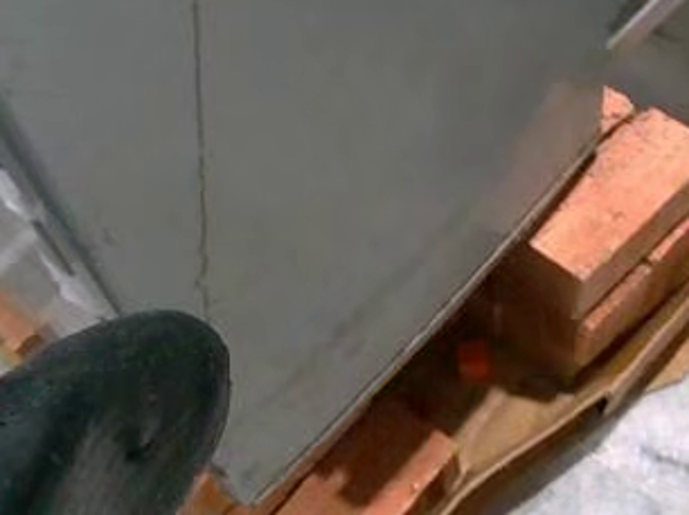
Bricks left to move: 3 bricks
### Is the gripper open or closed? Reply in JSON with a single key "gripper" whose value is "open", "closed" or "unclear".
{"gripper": "unclear"}

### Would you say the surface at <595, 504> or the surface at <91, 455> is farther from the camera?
the surface at <595, 504>

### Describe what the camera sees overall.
A large, flat grey panel with a thin dark line running down it fills most of the view. Reddish-orange blocks that look like bricks sit beneath and beside it, with some brown material along their edge. A dark, rounded fingertip shows at the lower left, and there is a pale surface at the lower right.

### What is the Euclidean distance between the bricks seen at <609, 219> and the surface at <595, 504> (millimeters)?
255 millimeters

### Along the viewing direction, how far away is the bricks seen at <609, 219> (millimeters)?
746 millimeters

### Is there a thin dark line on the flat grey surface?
Yes, there is.

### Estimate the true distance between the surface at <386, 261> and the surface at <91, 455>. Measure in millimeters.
512 millimeters

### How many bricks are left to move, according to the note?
3 bricks

